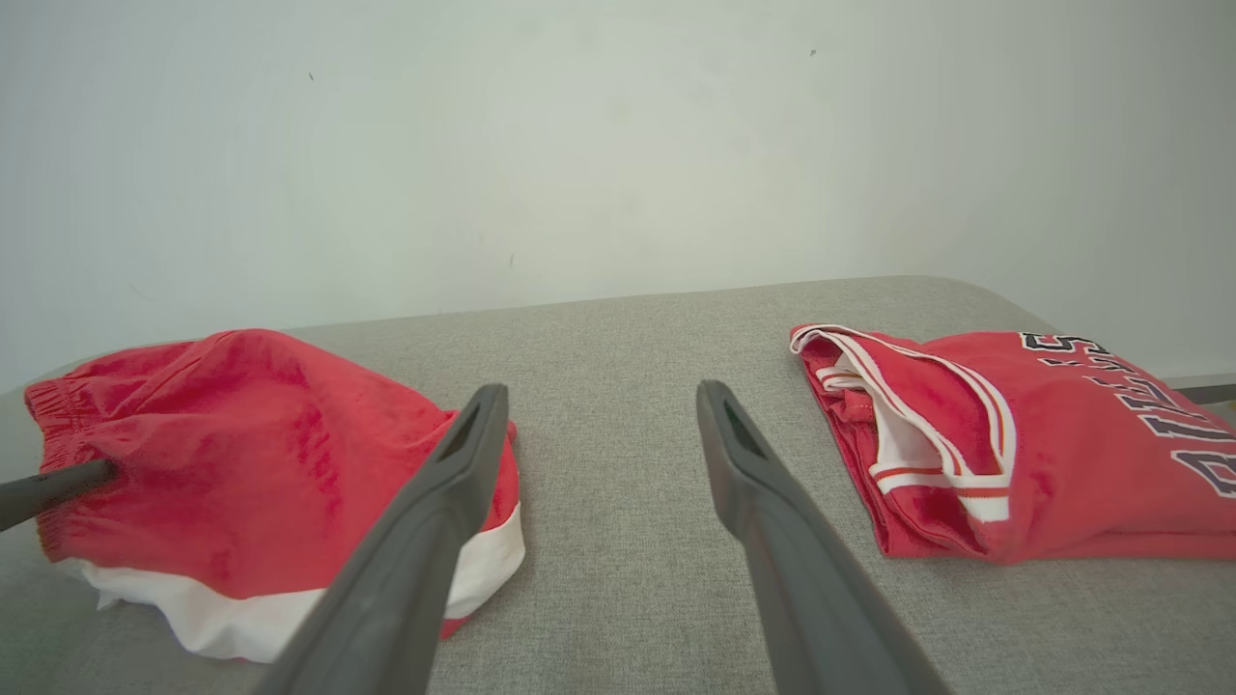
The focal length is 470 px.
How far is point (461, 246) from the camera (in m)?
0.63
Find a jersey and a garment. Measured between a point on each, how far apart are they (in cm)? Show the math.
Jersey: pixel (1015, 444), depth ≈ 20.1 cm
Garment: pixel (241, 434), depth ≈ 22.7 cm
Difference across the image ≈ 36.0 cm
Depth difference = 22.7 - 20.1 = 2.6 cm
Distance = sqrt(difference across the image^2 + depth difference^2) = sqrt(36.0^2 + 2.6^2) = 36.1 cm
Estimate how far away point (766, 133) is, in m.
0.55
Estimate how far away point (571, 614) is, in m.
0.19
